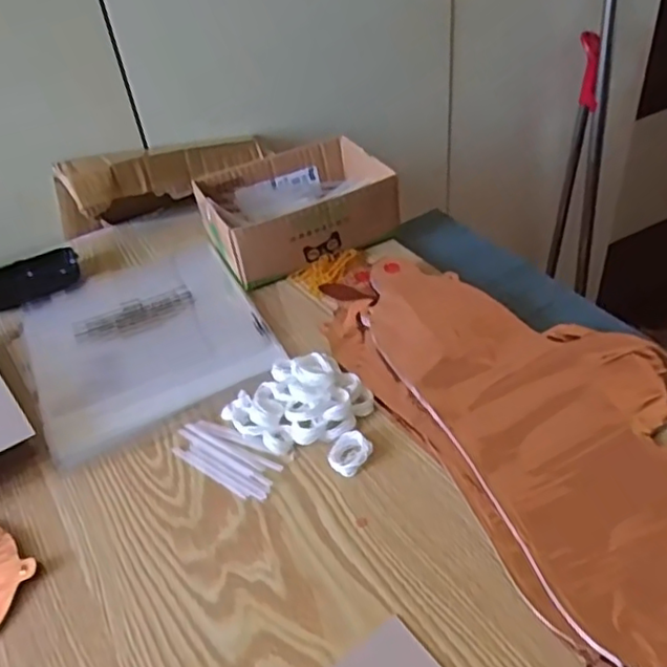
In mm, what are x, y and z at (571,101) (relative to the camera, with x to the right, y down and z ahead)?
(390, -382, 1088)

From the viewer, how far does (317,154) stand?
29.76 inches

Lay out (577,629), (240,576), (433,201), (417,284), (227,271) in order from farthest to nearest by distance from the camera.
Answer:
(433,201)
(227,271)
(417,284)
(240,576)
(577,629)

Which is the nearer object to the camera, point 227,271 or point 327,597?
point 327,597

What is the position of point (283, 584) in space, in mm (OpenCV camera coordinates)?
(-32, 161, 424)

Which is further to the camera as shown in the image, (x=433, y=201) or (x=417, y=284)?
(x=433, y=201)

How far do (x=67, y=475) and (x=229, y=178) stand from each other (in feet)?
1.183

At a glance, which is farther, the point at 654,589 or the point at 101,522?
the point at 101,522

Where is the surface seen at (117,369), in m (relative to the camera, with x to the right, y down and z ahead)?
(-0.192, 0.032, 0.590)

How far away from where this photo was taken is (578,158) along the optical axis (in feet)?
3.779

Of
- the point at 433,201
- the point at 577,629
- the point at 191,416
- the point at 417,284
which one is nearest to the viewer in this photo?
the point at 577,629

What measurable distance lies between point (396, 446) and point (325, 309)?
0.177 metres

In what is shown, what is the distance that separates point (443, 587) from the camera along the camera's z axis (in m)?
0.412

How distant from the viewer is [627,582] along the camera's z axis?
15.67 inches

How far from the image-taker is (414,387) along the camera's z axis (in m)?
0.534

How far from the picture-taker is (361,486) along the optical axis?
0.476m

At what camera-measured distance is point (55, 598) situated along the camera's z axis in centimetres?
43.4

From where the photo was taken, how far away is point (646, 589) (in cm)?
39.3

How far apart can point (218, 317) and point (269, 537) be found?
0.249 metres

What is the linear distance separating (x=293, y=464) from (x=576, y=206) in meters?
0.907

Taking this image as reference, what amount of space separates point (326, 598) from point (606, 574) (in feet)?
0.565

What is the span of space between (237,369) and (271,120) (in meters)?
0.481

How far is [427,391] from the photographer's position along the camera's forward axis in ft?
1.733
